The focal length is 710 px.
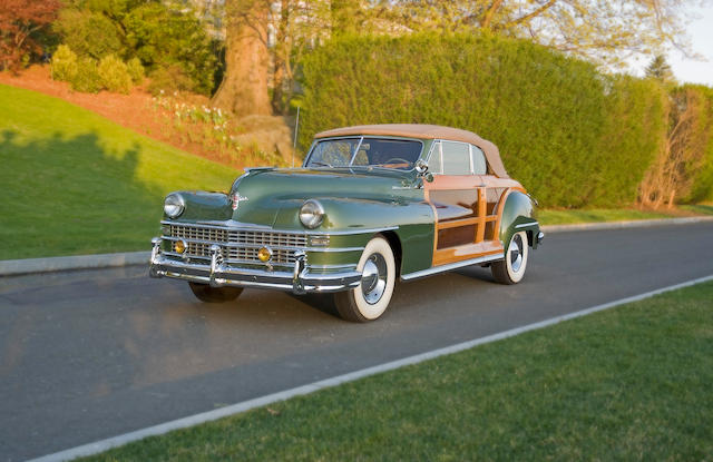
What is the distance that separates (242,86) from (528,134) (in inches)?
473

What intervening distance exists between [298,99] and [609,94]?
19.2 metres

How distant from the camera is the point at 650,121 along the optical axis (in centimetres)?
2425

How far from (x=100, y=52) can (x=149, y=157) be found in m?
11.3

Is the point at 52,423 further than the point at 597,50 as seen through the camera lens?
No

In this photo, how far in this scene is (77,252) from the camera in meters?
9.66

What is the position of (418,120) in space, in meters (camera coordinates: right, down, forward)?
(1.72, -3.07, 19.73)

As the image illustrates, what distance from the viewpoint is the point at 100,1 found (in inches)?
1219

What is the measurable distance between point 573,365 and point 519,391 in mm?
765

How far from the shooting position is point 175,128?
2423 centimetres

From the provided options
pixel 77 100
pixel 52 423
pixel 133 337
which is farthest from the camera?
pixel 77 100

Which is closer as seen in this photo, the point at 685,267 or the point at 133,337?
the point at 133,337

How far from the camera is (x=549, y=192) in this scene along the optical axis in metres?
21.2

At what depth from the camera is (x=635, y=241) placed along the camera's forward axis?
15.6 metres

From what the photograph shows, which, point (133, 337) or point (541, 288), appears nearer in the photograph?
point (133, 337)

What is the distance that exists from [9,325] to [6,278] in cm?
238

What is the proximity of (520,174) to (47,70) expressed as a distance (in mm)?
19140

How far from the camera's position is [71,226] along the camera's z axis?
38.2 ft

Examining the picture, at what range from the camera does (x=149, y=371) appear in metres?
5.07

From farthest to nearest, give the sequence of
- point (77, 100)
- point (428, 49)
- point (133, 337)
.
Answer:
point (77, 100), point (428, 49), point (133, 337)

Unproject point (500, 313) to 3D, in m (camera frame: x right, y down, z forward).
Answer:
(1.52, 0.87, 7.50)

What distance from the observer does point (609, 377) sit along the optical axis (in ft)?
15.6

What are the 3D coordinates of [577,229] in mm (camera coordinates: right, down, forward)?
(5690, -29, 18250)
